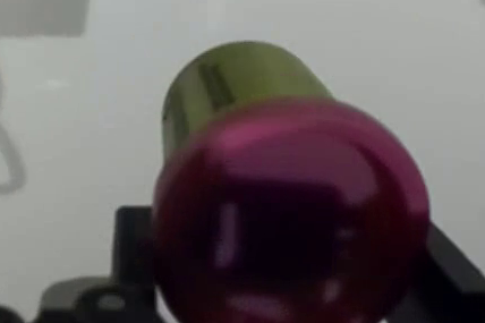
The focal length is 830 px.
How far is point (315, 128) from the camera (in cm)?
14.5
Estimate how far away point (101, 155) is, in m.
0.449
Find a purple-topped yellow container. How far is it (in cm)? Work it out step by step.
Location: (290, 203)
Edges: (155, 189), (428, 219)
Size in the image = √((428 - 155)² + (219 - 189)²) = 275 px
Real size ≈ 5.0 cm
Depth = focal length · real size / size in the image = 830 · 5.0 / 275 = 15.1 cm
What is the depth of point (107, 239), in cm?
49.3
